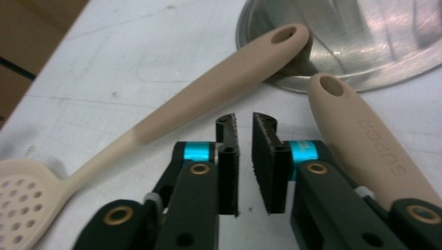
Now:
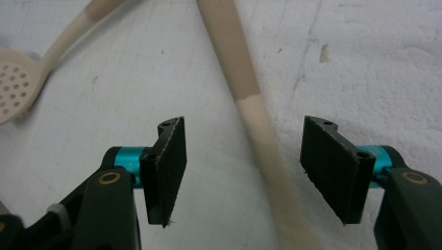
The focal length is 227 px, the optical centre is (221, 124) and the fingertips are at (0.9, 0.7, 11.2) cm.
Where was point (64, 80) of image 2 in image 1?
[87, 212]
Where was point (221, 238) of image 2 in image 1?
out of view
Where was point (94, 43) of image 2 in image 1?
[136, 166]
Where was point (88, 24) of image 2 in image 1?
[133, 148]
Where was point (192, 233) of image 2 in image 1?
out of view
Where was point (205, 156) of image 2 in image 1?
out of view
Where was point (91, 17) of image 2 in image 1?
[139, 140]
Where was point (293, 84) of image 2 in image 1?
out of view
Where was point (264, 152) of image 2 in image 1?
out of view
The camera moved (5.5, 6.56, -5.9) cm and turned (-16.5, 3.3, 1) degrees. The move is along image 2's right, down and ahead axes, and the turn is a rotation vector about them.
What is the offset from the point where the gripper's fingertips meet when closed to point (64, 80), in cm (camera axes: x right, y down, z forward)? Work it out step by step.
Match in image 1: (87, 212)
Lens distortion: small
Corrected for the turn = (87, 212) rotated by (16.5, -3.3, -1) degrees = (80, 147)
Shift in y = 147 - 80 = 67 px
Pixels from centre = 147 - 124 = 23 px
Depth = (focal length * move down - pixels from centre * move ahead) / shift = (227 * 6.56 - 23 * (-5.9)) / 67 = (1489.12 - (-135.7)) / 67 = 1624.82 / 67 = 24.3 cm
Right of the camera ≈ -17.0 cm
Down from the camera ≈ -4.7 cm
Offset = (right, down, depth) - fingertips = (-17.0, -4.7, 24.3) - (0.9, 0.7, 11.2) = (-17.9, -5.4, 13.1) cm
Is that point where the fingertips would close? no
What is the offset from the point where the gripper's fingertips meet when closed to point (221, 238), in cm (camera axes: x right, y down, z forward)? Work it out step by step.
Match in image 1: out of view, so can't triangulate
Depth by eye ≈ 12.9 cm
Right of the camera = (x - centre x) * depth / focal length = (221 - 221) * 12.9 / 227 = 0.0 cm
Down from the camera = (y - centre y) * depth / focal length = (238 - 124) * 12.9 / 227 = 6.5 cm
Offset = (right, down, depth) - fingertips = (0.0, 6.5, 12.9) - (0.9, 0.7, 11.2) = (-0.9, 5.8, 1.7) cm
Is that point where the fingertips would close? no
